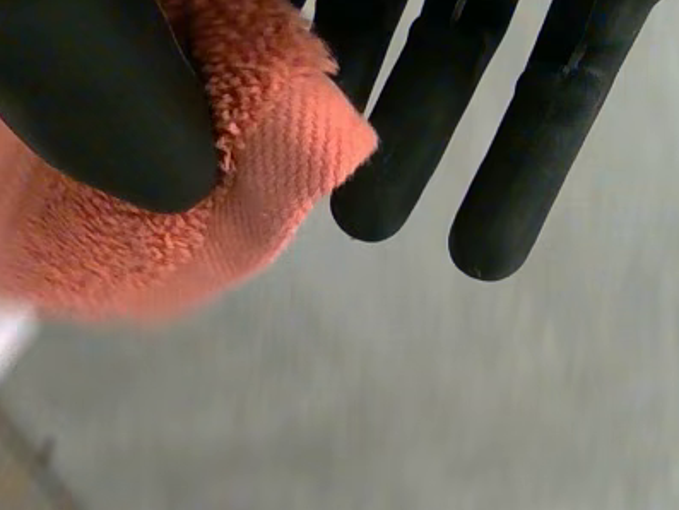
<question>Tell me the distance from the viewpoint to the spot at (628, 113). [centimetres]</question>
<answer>Roughly 62.9 centimetres from the viewpoint.</answer>
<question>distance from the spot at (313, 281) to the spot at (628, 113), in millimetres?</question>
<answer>Somewhere around 372 millimetres.</answer>
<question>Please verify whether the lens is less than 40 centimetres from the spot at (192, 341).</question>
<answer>nope</answer>
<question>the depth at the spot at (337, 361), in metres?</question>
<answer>Its depth is about 0.868 metres.</answer>
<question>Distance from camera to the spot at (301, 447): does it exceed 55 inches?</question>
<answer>nope</answer>
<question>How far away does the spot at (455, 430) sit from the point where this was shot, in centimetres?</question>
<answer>Maybe 90.2 centimetres.</answer>
